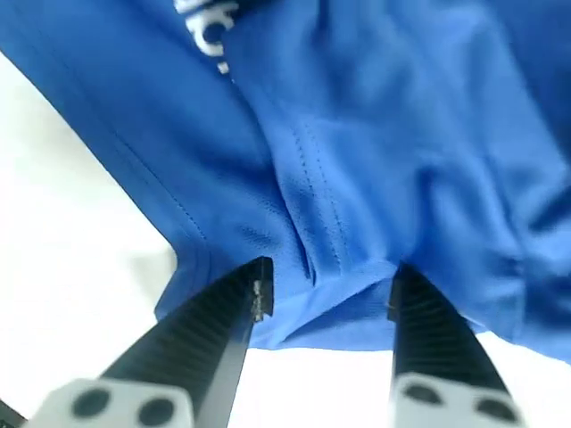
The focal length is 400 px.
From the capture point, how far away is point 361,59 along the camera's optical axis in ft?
0.41

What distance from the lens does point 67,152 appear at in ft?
0.52

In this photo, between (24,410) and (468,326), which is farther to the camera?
(24,410)

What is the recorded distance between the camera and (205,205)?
0.15m

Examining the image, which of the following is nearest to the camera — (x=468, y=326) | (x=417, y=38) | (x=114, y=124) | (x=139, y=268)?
(x=468, y=326)

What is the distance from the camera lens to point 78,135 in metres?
0.15

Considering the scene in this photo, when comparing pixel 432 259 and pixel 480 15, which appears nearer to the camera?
pixel 480 15

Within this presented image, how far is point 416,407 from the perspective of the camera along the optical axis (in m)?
0.07

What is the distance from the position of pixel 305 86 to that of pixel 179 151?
0.172ft

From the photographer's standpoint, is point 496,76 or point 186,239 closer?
point 496,76

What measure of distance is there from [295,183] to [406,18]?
6.1cm

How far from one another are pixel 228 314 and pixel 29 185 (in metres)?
0.12

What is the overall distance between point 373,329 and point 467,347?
0.08 metres

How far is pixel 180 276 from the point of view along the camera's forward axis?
0.537ft

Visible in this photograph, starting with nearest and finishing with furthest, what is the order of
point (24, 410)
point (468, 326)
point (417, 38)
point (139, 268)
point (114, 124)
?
point (468, 326), point (417, 38), point (114, 124), point (139, 268), point (24, 410)

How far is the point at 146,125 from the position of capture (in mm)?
144

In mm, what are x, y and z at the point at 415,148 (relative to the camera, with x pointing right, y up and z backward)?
(41, 22, -135)

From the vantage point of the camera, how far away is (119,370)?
0.08 metres

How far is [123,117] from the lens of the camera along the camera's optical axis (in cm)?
14.3

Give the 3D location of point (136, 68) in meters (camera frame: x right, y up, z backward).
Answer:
(-0.053, 0.049, -0.136)

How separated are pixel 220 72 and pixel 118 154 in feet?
0.16

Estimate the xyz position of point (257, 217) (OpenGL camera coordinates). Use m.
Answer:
(-0.014, -0.001, -0.151)

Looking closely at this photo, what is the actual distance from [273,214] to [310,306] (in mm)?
42
